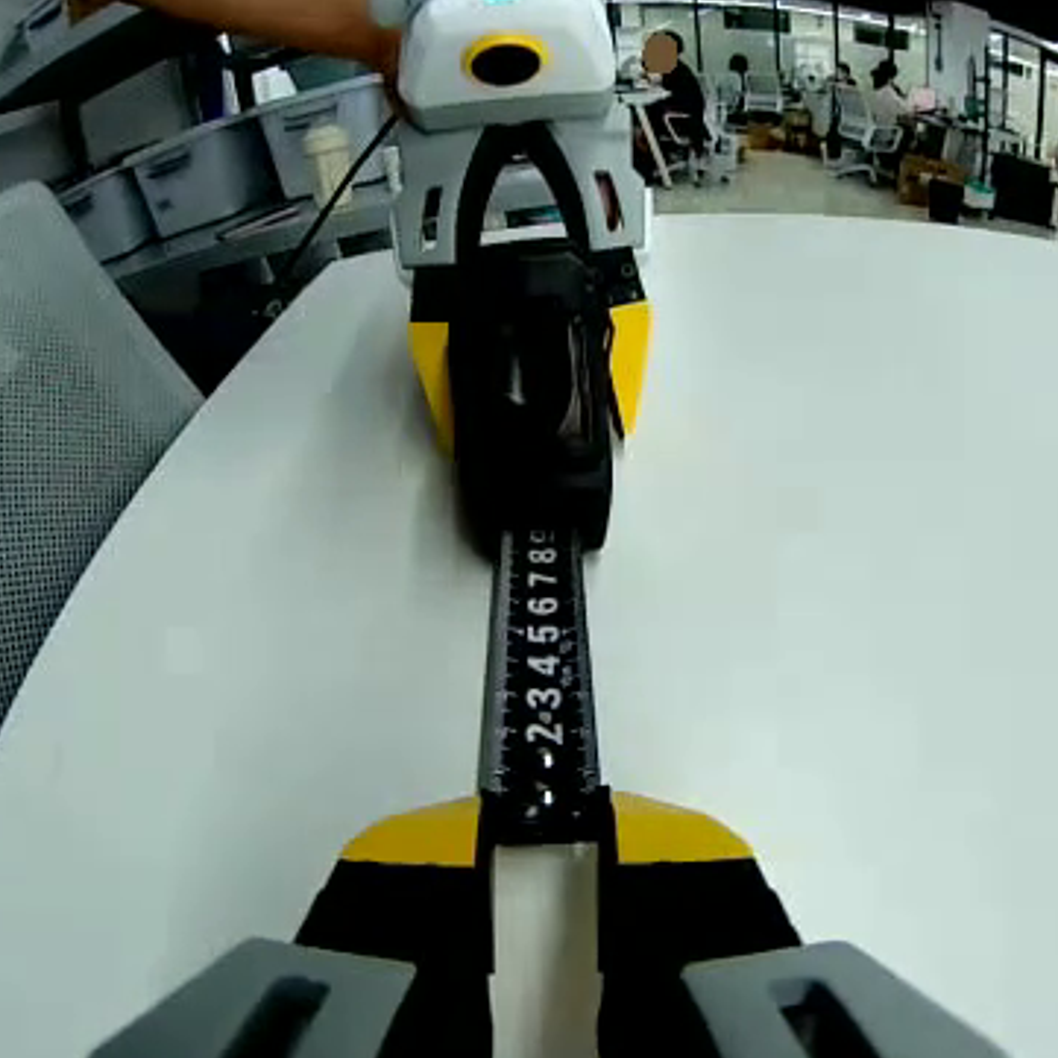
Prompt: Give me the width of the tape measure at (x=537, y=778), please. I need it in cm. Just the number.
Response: 2.5

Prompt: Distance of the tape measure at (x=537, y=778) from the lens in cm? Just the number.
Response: 12.5

